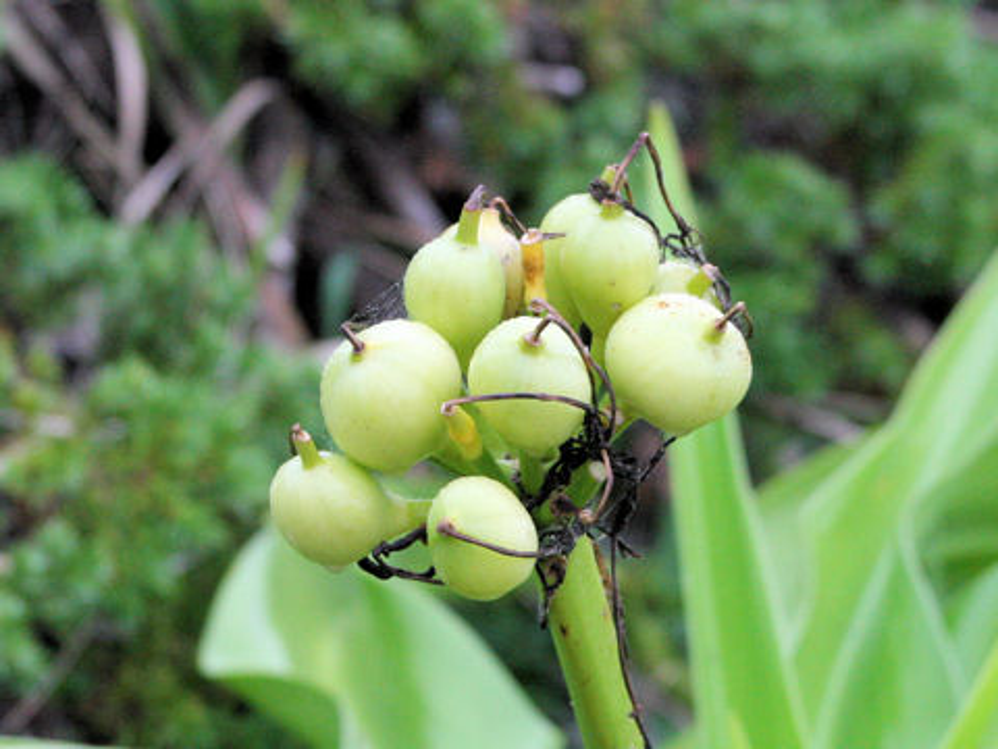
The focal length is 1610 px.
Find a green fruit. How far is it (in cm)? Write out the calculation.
Pixel: (456, 288)
Edges: (462, 215), (462, 365)
Apparent span = 365 − 215 = 150 px
True span ≈ 1.1 cm
Distance from the camera = focal length × true span / apparent span = 1610 × 1.1 / 150 = 11.8 cm
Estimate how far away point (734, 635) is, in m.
0.171
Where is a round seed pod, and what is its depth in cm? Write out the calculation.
Pixel: (389, 394)
Edges: (360, 462), (421, 323)
Apparent span = √((421 − 360)² + (462 − 323)²) = 152 px
True span ≈ 1.1 cm
Distance from the camera = focal length × true span / apparent span = 1610 × 1.1 / 152 = 11.7 cm
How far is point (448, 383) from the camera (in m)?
0.117
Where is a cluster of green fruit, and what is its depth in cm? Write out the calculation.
Pixel: (504, 385)
Edges: (287, 539), (707, 265)
Apparent span = √((707 − 287)² + (539 − 265)²) = 501 px
True span ≈ 3.6 cm
Distance from the camera = focal length × true span / apparent span = 1610 × 3.6 / 501 = 11.6 cm
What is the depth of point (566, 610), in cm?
12.2
